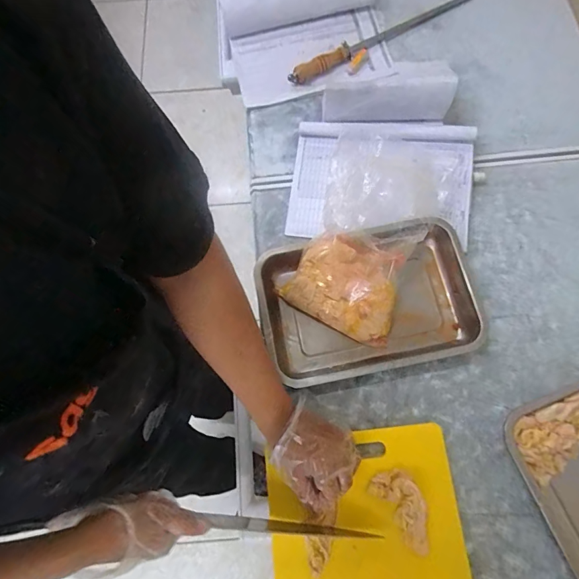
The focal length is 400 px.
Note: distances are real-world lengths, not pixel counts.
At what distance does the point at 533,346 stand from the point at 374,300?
0.263 metres

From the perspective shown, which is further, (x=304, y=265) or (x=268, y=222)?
(x=268, y=222)

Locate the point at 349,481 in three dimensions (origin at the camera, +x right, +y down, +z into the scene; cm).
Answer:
(7.6, 24.5, 51.1)

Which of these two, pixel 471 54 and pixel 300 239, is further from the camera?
pixel 471 54

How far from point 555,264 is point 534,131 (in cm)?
27.1

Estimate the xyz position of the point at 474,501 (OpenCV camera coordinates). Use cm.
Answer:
(24.9, 28.7, 53.4)

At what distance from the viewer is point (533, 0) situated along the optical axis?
0.846m

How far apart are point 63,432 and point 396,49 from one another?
86.5cm

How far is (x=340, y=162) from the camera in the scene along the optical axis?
2.082 ft

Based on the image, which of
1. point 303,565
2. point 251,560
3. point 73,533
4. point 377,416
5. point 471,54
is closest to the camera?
point 73,533

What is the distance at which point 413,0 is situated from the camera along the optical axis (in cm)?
85.2

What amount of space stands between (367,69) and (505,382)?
2.085ft

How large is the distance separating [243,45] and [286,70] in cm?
11.7

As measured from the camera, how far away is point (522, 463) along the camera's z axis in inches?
20.37

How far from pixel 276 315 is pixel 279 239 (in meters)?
0.130

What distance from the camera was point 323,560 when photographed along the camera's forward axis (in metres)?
0.505

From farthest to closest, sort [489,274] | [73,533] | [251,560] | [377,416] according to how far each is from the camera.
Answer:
[251,560]
[489,274]
[377,416]
[73,533]

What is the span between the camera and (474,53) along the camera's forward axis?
32.62 inches

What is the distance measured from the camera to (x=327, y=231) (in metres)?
0.615

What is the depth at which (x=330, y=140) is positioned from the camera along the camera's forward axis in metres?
0.709

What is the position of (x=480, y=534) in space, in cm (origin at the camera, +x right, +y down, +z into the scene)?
(25.1, 32.4, 52.2)

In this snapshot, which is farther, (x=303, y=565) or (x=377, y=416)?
(x=377, y=416)

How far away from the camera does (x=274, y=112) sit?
77.2cm
